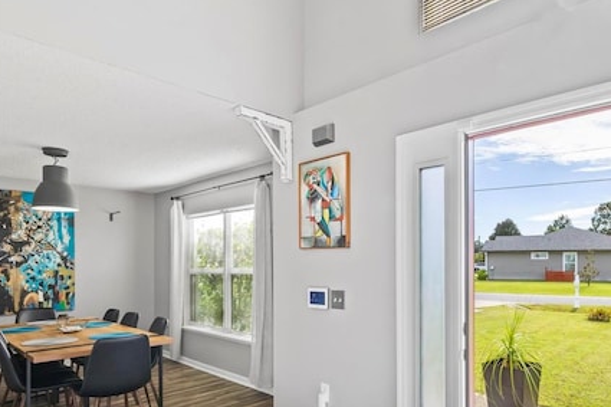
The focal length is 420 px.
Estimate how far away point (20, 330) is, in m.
4.008
